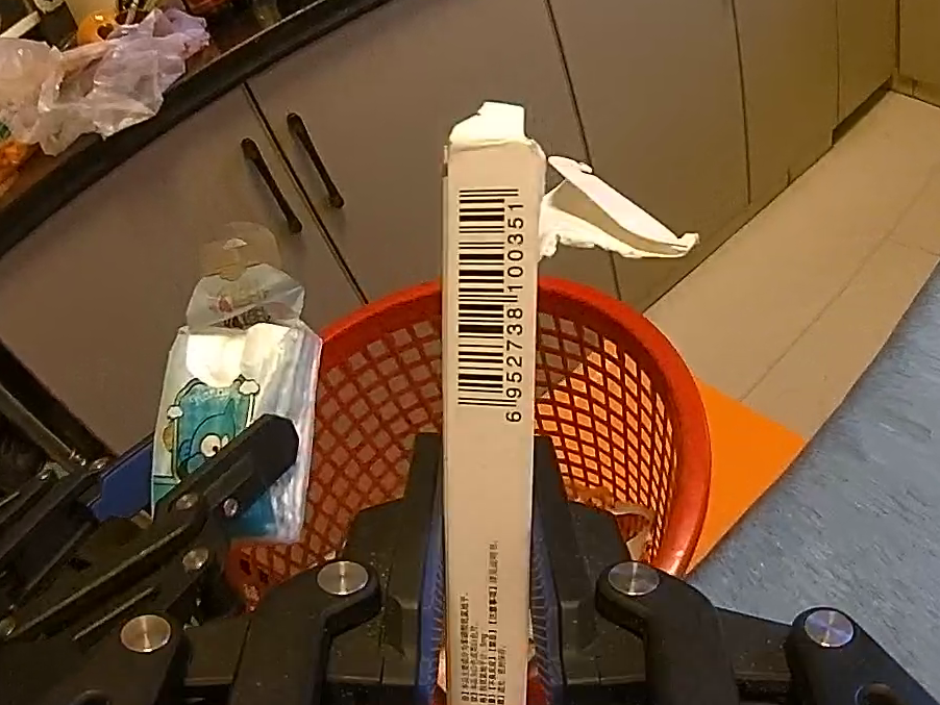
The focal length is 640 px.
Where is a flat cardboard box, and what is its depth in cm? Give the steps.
Position in the image: (492, 360)
Edge pixels: (442, 430), (533, 432)
Size in pixels = sqrt((533 - 442)^2 + (432 - 430)^2) = 91 px
Actual size ≈ 1.4 cm
Depth = focal length * actual size / size in pixels = 640 * 1.4 / 91 = 9.8 cm
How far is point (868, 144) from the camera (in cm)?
135.9
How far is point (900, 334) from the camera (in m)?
0.21
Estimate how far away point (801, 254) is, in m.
1.19
